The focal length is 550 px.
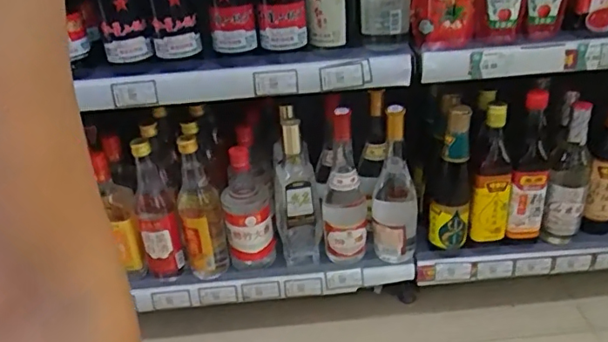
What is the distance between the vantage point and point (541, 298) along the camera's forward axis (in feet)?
3.31

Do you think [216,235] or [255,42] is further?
[216,235]

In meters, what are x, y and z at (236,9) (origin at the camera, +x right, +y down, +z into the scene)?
(-0.093, -0.222, 0.761)

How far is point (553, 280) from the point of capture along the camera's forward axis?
105.5cm

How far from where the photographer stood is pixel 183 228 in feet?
2.88

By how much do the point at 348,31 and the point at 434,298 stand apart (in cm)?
50.9

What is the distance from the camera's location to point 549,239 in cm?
96.1

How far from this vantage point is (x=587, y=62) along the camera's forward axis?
0.81 m

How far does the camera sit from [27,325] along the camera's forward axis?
0.997 feet

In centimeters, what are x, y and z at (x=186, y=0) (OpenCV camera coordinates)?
(-16.2, -23.5, 76.4)

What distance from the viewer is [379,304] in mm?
1023

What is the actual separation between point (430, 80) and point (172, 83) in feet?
1.25

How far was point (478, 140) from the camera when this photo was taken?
89.0 cm

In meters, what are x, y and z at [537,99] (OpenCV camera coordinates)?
(0.356, -0.108, 0.844)

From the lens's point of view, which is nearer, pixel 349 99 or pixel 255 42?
pixel 255 42

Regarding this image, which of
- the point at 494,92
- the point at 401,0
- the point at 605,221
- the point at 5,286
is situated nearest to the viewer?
the point at 5,286

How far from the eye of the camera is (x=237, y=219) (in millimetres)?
891

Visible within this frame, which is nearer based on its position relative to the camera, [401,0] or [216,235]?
[401,0]

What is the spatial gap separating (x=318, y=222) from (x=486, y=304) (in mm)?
359

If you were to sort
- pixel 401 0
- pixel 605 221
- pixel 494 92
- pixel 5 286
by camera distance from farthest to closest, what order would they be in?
pixel 605 221
pixel 494 92
pixel 401 0
pixel 5 286

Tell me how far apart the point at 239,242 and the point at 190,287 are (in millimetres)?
113

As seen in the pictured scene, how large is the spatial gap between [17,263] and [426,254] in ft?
2.48

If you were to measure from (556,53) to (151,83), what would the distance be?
590 millimetres
